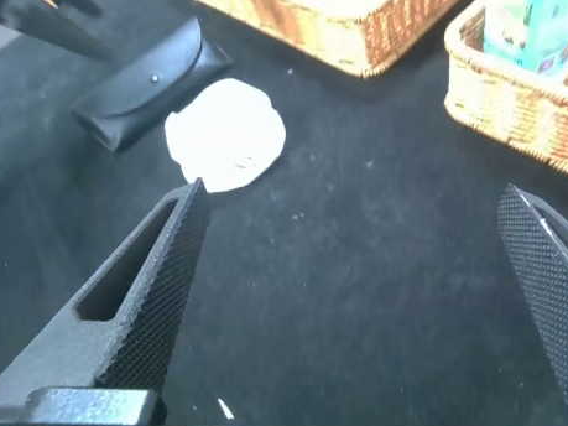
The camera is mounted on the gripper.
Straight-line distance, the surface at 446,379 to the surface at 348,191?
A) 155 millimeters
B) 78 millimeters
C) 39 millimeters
A)
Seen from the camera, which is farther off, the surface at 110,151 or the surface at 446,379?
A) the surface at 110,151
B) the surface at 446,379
A)
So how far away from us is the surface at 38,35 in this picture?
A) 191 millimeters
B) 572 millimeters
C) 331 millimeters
C)
